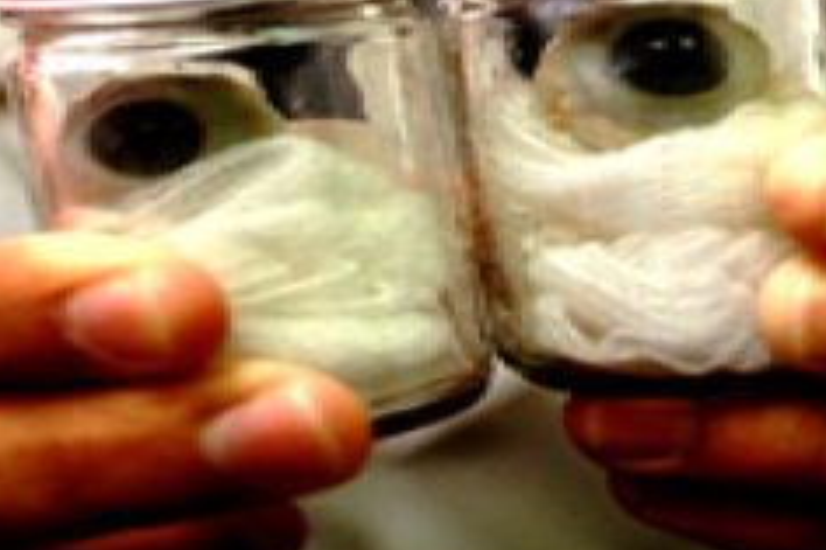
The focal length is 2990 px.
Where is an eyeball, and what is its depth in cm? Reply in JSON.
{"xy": [649, 71], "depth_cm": 37.3}
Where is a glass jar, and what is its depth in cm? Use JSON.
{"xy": [260, 127], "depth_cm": 37.0}
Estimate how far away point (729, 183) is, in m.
0.364
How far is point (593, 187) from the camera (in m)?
0.368
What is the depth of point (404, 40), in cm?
39.0
